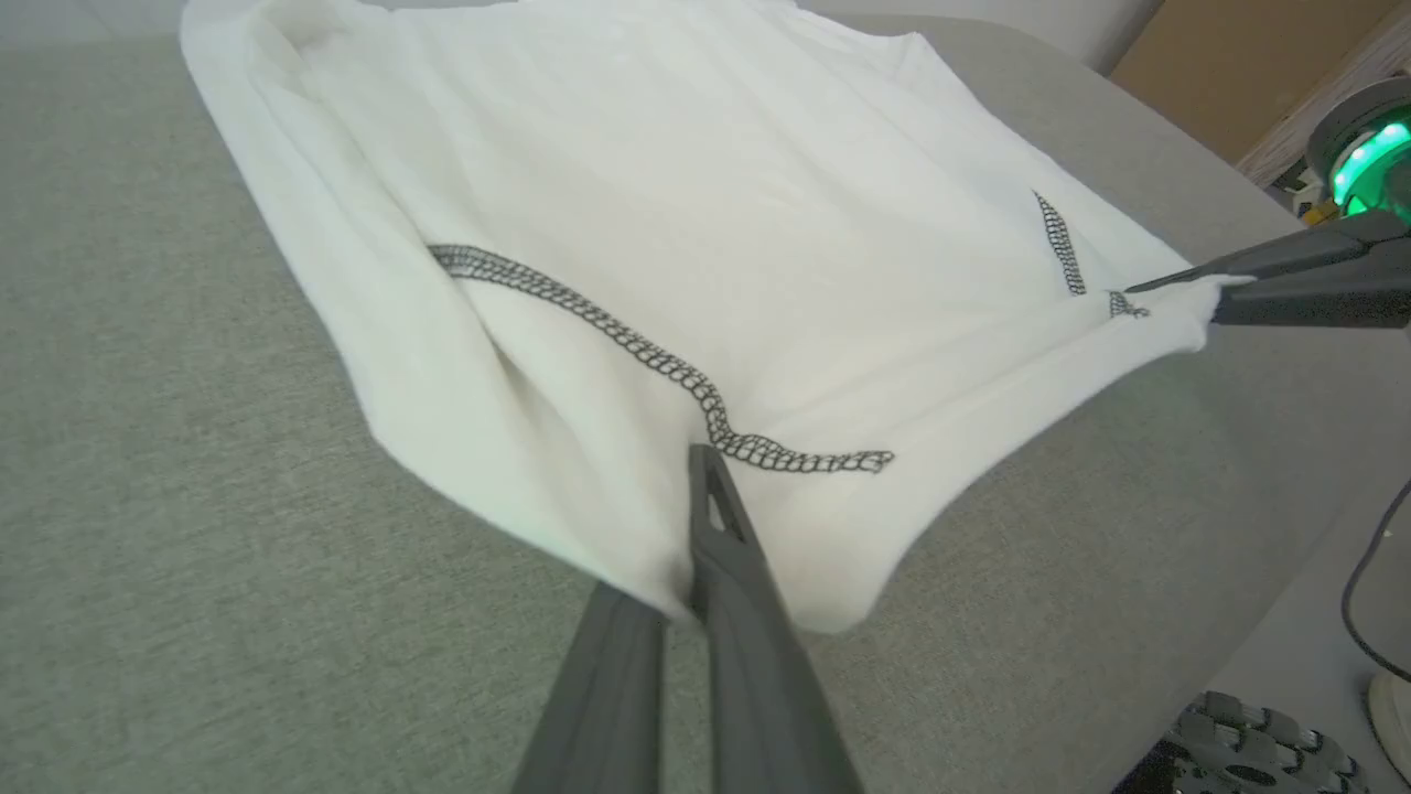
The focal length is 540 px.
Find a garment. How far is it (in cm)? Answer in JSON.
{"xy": [668, 224], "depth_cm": 21.3}
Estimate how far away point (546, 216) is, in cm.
19.8
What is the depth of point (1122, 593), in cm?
18.3
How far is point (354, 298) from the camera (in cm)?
15.8
